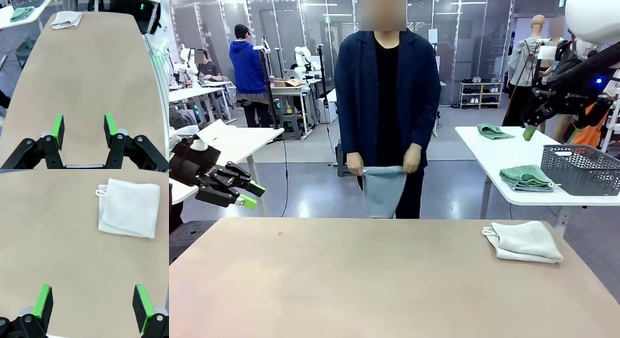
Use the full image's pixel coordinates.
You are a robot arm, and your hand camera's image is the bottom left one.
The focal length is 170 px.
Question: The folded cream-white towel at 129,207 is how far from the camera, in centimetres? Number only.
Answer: 50.1

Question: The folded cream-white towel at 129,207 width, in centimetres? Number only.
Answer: 18.9

